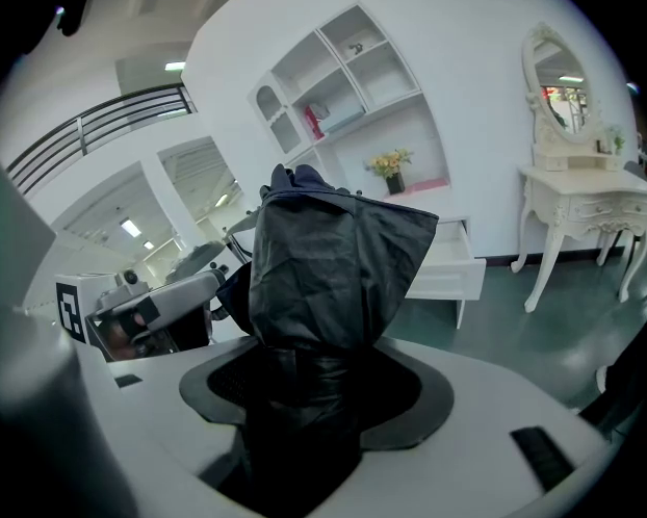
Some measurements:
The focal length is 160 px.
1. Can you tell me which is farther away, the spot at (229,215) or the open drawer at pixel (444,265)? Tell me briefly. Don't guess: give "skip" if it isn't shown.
The farther one is the spot at (229,215).
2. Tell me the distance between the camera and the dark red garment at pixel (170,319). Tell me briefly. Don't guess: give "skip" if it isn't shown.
skip
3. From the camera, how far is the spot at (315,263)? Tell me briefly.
8.2 centimetres from the camera.
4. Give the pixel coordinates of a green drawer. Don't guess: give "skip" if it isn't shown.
skip
